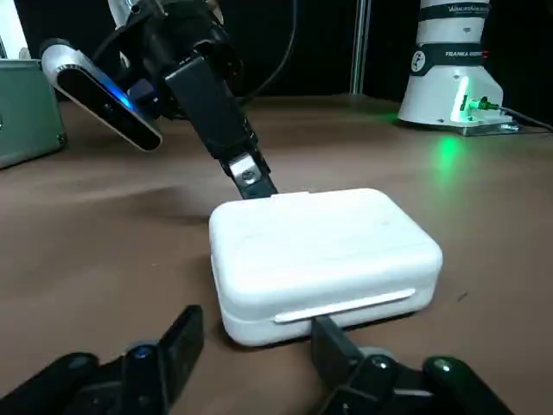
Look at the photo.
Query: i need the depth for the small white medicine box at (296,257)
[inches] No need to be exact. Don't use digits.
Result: six inches
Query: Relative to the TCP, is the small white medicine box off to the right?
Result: yes
